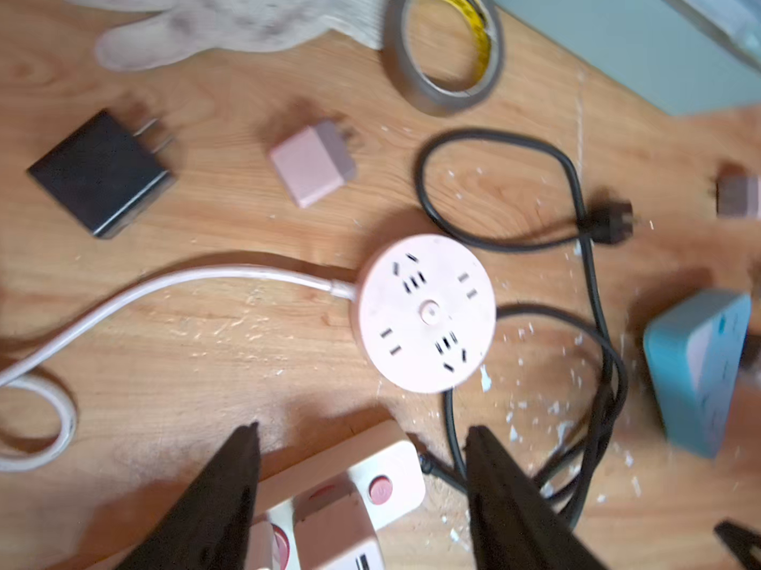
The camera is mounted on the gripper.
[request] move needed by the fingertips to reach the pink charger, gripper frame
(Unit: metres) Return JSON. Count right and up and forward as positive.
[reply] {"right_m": -0.026, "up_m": 0.026, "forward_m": 0.162}
